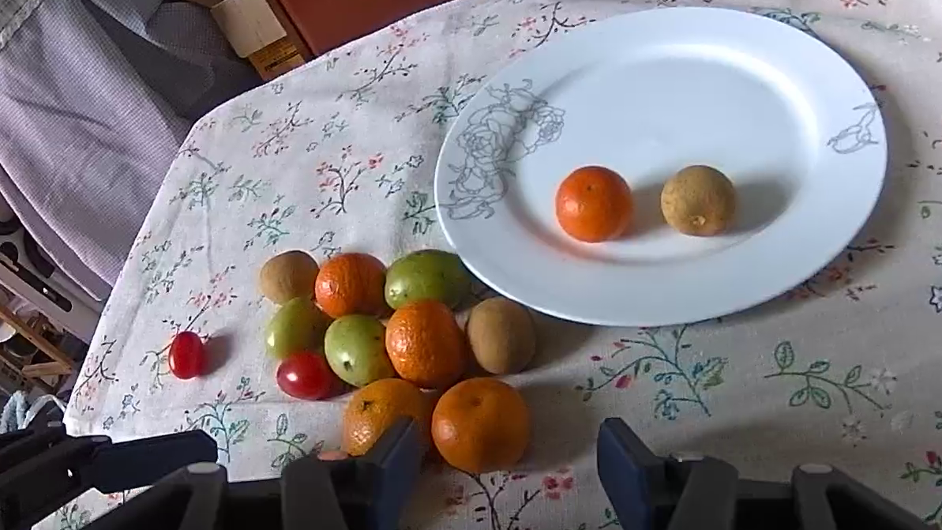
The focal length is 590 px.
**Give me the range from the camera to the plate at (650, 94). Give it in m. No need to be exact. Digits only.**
0.27

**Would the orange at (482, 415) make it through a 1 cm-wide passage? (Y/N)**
N.

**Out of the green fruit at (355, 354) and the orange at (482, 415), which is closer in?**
orange

